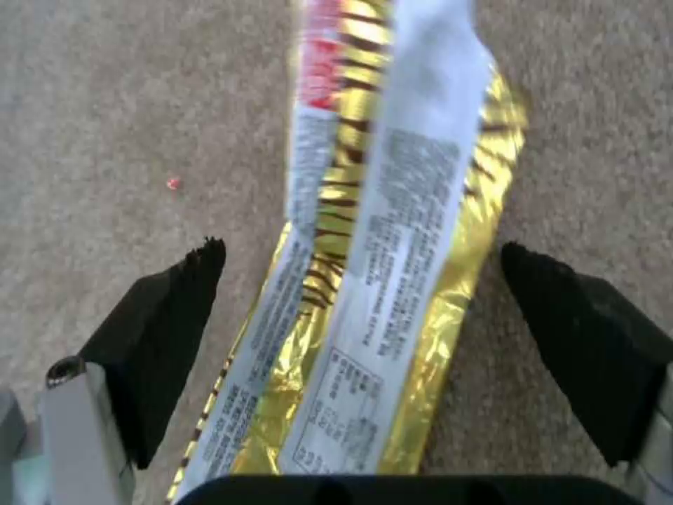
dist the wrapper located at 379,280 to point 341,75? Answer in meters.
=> Around 0.056m, point to point.
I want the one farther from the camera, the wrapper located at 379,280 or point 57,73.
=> Point 57,73 is further.
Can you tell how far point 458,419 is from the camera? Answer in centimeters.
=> Maybe 12.4cm.
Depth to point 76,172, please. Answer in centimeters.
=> About 19.4cm.
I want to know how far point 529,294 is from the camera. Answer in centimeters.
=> Approximately 11.0cm.
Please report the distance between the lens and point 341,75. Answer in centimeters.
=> It's about 11.9cm away.
